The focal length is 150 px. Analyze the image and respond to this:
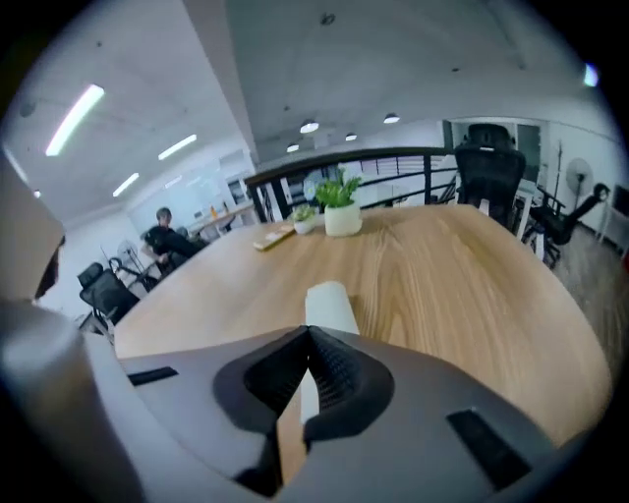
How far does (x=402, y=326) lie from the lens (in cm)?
16.1

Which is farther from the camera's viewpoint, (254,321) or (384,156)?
(384,156)

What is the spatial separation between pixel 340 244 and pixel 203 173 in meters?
5.346

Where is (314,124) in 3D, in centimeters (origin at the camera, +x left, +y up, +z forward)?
(-5.9, 339.8, 317.0)

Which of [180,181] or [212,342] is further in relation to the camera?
[180,181]

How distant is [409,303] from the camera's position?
0.607 feet

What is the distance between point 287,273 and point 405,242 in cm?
27.9

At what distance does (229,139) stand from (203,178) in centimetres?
141.2

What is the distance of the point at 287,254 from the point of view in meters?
0.395

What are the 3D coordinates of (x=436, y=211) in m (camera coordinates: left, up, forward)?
(-0.416, 0.139, 0.399)

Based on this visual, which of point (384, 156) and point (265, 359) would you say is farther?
point (384, 156)

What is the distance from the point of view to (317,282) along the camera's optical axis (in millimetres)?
275

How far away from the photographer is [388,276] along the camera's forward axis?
239 millimetres

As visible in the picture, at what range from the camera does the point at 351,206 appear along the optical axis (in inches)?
14.63

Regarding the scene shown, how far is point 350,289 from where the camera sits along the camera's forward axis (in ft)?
0.790

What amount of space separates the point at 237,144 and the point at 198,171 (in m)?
1.466

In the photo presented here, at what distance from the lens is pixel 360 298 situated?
22.0cm

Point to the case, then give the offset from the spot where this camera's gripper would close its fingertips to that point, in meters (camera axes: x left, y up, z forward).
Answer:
(329, 307), offset (-0.027, -0.007, 0.052)
